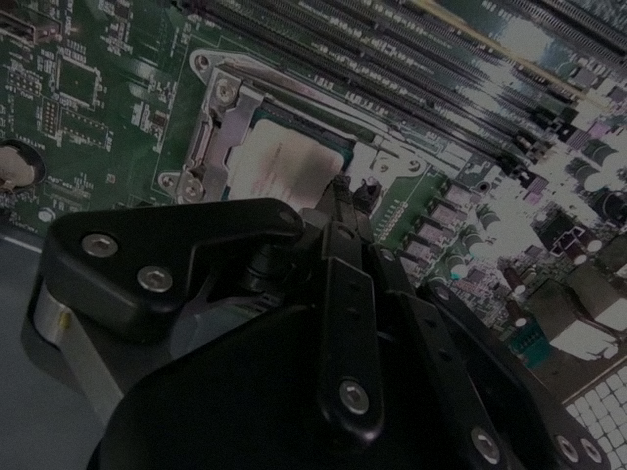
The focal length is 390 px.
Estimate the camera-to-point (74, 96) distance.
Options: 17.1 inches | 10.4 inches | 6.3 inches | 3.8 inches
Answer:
6.3 inches
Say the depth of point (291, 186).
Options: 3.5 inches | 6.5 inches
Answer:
6.5 inches
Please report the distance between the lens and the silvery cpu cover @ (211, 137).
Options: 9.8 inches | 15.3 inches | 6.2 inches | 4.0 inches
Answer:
6.2 inches
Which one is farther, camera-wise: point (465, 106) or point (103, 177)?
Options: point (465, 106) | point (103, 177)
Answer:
point (103, 177)
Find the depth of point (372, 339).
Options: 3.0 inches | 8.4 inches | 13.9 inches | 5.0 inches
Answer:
3.0 inches
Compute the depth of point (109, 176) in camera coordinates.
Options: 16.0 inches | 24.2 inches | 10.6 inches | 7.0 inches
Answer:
7.0 inches
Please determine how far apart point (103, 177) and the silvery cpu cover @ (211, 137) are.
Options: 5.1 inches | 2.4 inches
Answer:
2.4 inches
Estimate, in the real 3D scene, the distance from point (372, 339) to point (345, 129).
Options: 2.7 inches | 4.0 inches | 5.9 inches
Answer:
4.0 inches
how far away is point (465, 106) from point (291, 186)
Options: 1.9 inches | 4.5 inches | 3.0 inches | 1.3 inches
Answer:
3.0 inches
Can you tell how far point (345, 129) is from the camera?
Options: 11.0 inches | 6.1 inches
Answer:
6.1 inches
